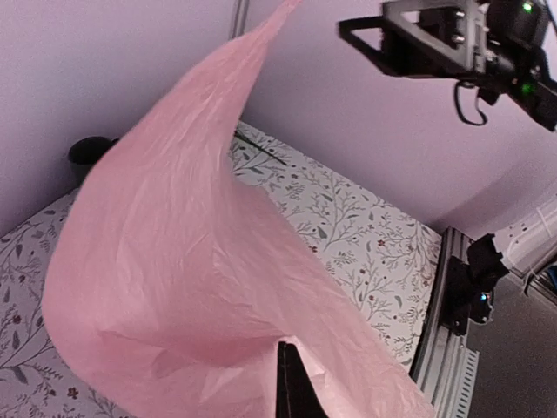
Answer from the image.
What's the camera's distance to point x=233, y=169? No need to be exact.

Maybe 0.66 meters.

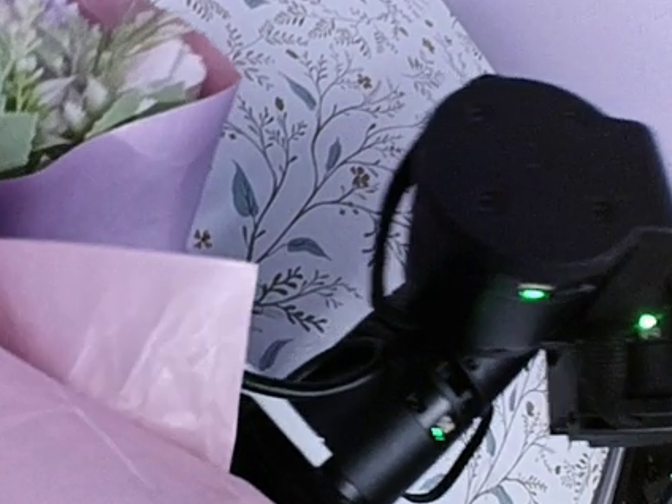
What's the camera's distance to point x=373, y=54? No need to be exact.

Maybe 0.41 meters.

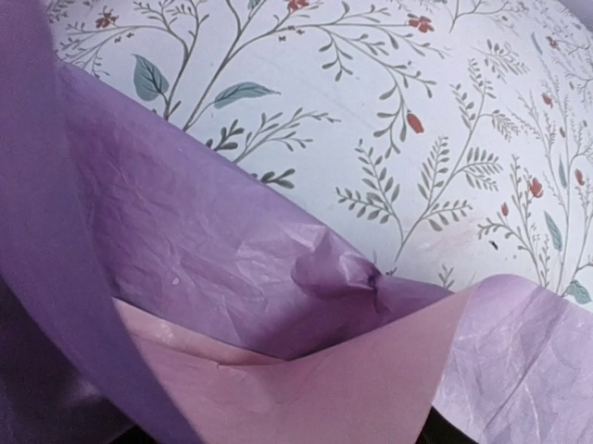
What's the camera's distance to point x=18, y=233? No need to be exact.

Maybe 0.08 meters.

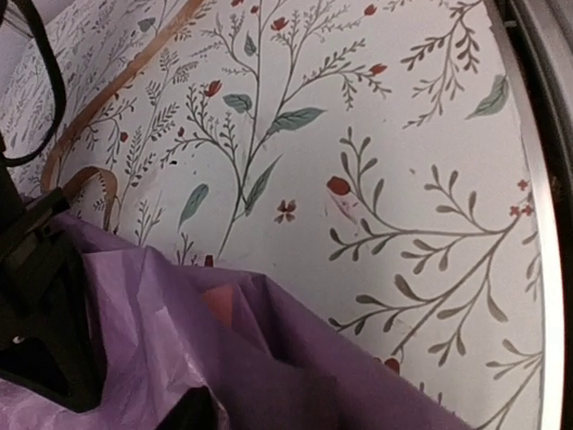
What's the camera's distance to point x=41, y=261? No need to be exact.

Maybe 0.12 meters.

